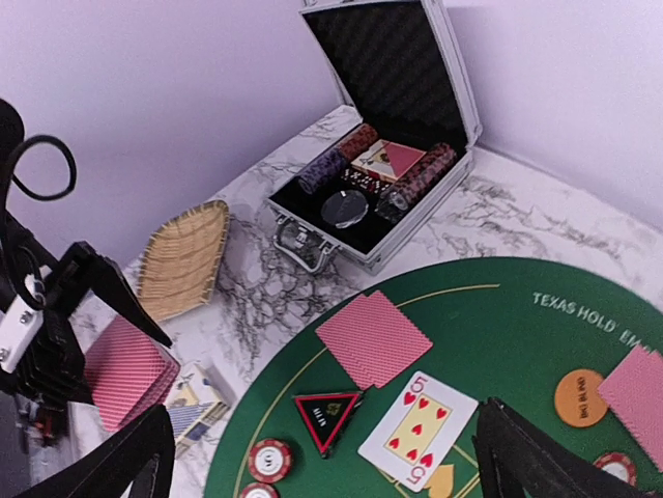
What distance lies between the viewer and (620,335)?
0.231m

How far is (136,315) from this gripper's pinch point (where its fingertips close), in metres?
0.177

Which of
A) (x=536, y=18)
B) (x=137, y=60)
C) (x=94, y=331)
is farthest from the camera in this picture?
(x=94, y=331)

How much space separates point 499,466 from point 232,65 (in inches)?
25.49

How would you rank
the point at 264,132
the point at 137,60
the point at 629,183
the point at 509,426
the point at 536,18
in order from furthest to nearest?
the point at 264,132
the point at 137,60
the point at 629,183
the point at 536,18
the point at 509,426

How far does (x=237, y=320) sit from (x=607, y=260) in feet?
1.371

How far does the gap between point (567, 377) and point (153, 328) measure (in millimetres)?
323

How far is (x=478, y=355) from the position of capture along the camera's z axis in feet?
0.923

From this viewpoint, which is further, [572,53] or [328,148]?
[328,148]

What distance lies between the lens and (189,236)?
553mm

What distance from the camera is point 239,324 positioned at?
16.05 inches

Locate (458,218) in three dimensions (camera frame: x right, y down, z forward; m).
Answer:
(0.157, -0.033, 0.394)

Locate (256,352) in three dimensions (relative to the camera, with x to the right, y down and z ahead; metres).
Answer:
(-0.072, 0.114, 0.372)

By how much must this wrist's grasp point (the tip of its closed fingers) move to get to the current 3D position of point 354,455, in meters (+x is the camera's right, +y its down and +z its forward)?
(0.025, 0.122, 0.168)

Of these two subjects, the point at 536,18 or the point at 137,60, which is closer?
the point at 536,18

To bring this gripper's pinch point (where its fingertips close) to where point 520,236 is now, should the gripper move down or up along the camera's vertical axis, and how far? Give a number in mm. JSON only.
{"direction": "up", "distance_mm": 63}

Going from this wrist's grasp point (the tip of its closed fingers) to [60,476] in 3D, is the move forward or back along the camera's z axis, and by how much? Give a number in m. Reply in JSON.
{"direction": "back", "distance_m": 0.043}

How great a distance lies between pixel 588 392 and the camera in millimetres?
214

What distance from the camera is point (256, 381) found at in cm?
34.5

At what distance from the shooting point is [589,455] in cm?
18.5

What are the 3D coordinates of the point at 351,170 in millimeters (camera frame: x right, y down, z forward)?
(41, -107, 494)

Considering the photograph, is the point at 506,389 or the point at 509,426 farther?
the point at 506,389

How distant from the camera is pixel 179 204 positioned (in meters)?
0.649

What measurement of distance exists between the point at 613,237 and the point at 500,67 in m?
0.238

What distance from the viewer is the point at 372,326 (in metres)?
0.341

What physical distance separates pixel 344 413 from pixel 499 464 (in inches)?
8.69

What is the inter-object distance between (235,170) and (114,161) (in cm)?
23.5
